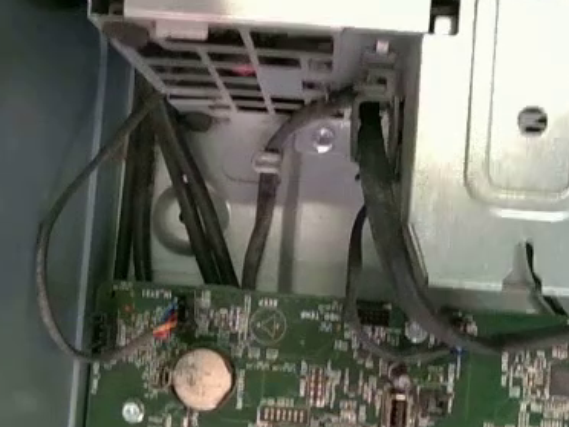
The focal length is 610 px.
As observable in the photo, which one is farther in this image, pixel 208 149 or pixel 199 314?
pixel 208 149

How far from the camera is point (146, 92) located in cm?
20.3

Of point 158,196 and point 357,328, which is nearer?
point 357,328

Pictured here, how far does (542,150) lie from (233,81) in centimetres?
9.4

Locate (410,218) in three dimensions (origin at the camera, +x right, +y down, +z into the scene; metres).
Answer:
(0.026, 0.001, 0.126)

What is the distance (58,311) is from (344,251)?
0.10m

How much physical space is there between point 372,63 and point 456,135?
3.4cm

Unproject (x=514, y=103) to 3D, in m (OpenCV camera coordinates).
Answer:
(0.048, -0.023, 0.126)

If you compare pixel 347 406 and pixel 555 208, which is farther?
pixel 347 406

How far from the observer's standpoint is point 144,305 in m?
0.21

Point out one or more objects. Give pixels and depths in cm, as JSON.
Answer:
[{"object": "bent silver sheet-metal drive cage", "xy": [536, 97], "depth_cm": 12.5}]

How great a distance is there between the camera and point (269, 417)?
0.669ft

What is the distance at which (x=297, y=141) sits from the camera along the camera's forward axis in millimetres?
223

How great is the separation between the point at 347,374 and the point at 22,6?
14.6cm

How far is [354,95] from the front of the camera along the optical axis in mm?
173

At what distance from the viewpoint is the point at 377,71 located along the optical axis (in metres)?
0.15

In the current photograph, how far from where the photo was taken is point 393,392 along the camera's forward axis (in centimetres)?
19.1

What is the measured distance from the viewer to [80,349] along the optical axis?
0.659 ft
